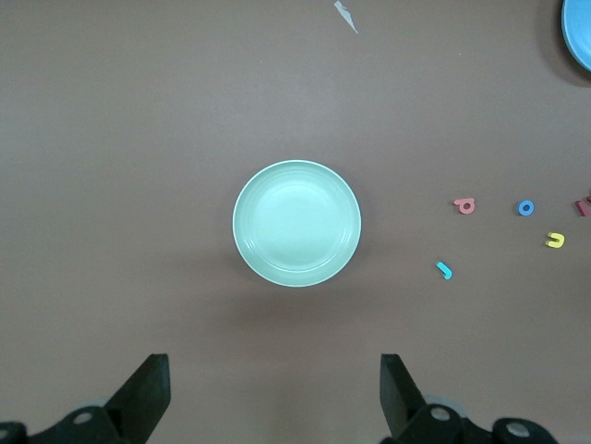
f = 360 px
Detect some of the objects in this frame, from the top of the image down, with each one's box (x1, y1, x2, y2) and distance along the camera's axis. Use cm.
1. mint green plate: [233, 160, 361, 287], 57.3 cm
2. pink letter: [453, 198, 476, 215], 57.6 cm

